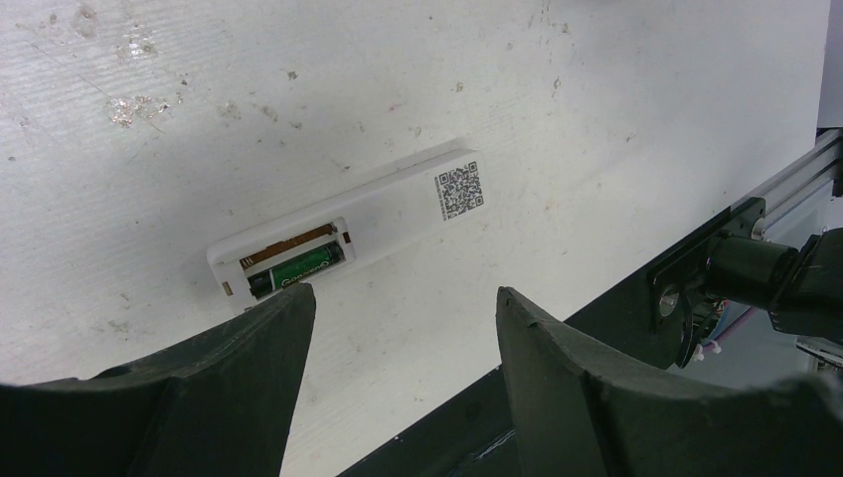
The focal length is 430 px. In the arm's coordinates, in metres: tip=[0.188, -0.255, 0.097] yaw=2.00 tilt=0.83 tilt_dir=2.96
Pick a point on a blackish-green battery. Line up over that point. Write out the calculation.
Blackish-green battery: at (288, 272)
Going straight down, the gripper lands at: (333, 250)
Gap right in the image ≈ -0.021 m
Gap up in the image ≈ -0.008 m
Image right, in the arm's axes = (cos(yaw), sin(yaw)) = (cos(2.00), sin(2.00)) = (-0.416, 0.909)
Image up, in the arm's axes = (-sin(yaw), cos(yaw)) = (-0.909, -0.416)
Move = gap right * image right + gap up * image up = -0.021 * (-0.416, 0.909) + (-0.008) * (-0.909, -0.416) = (0.016, -0.016) m
Target = tip + move = (0.188, -0.255) + (0.016, -0.016) = (0.204, -0.271) m
Length of the move = sqrt(0.016^2 + (-0.016)^2) = 0.023 m
Lined up already (within 0.02 m)? 0.023 >= 0.02, so no
